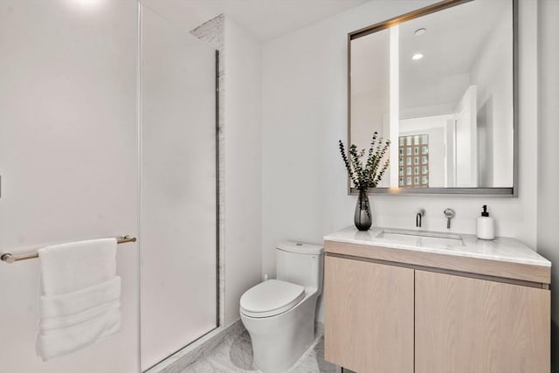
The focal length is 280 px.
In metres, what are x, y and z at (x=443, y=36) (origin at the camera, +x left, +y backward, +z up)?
(-0.98, -1.66, 0.90)

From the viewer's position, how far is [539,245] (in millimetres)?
1397

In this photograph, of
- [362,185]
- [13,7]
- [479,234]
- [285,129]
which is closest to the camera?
[13,7]

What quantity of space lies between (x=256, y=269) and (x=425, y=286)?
143cm

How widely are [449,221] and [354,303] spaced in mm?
759

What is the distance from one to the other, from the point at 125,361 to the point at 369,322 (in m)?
1.35

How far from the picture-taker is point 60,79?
1308 millimetres

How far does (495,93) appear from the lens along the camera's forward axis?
1.52 m

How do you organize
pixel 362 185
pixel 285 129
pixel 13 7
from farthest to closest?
pixel 285 129 → pixel 362 185 → pixel 13 7

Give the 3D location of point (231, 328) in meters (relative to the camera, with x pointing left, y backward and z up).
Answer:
(0.37, -2.10, -1.08)

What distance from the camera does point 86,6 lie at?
54.9 inches

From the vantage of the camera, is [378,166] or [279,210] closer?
[378,166]

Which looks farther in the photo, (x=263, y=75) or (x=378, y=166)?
(x=263, y=75)

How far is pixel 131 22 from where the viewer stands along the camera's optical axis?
5.20 ft

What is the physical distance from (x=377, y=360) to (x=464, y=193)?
1031 mm

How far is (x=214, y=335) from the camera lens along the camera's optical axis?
1.97 meters

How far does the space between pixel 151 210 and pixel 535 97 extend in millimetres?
2207

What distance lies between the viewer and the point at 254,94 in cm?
238

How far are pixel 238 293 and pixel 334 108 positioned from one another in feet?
5.32

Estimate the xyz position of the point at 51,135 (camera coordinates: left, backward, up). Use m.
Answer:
(1.06, -1.28, 0.24)

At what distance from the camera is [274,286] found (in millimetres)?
1905

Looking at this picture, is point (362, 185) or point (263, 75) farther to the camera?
point (263, 75)

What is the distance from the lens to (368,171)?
5.87ft
